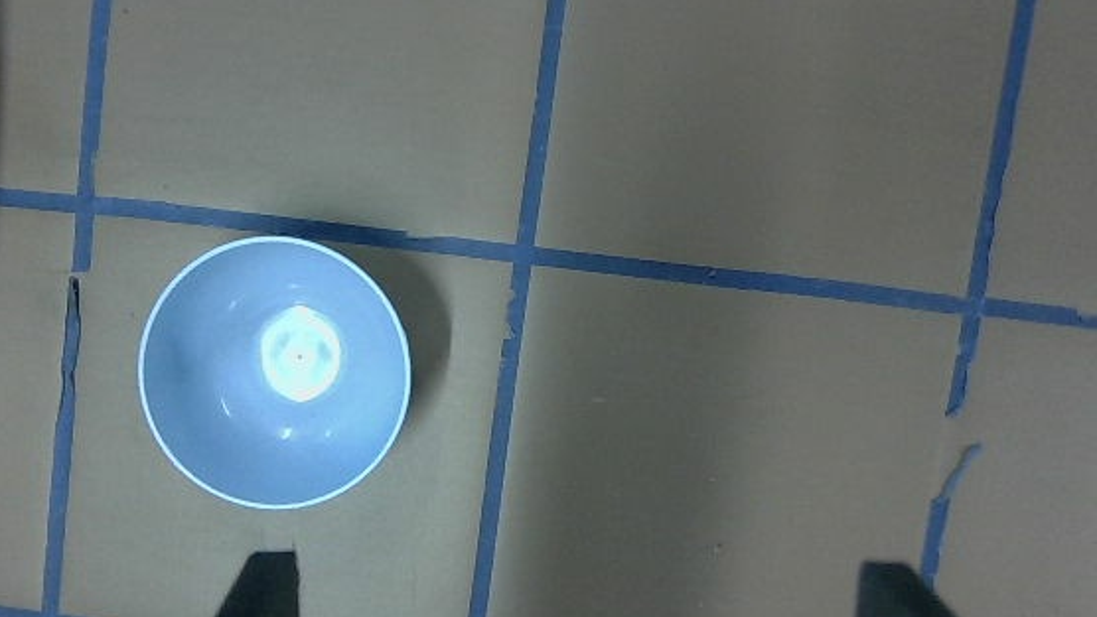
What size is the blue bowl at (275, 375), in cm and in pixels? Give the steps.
Real span ≈ 13.6 cm
Edge pixels: (274, 237), (274, 507)
Span in pixels = 507 - 237 = 270 px
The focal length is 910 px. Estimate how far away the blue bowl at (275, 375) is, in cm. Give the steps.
Depth = focal length × real span / span in pixels = 910 × 13.6 / 270 = 45.8 cm
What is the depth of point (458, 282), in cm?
50.1
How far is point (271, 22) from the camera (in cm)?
49.2
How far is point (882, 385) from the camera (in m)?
0.492
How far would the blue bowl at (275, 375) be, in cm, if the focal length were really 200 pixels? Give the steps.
Depth = focal length × real span / span in pixels = 200 × 13.6 / 270 = 10.1 cm
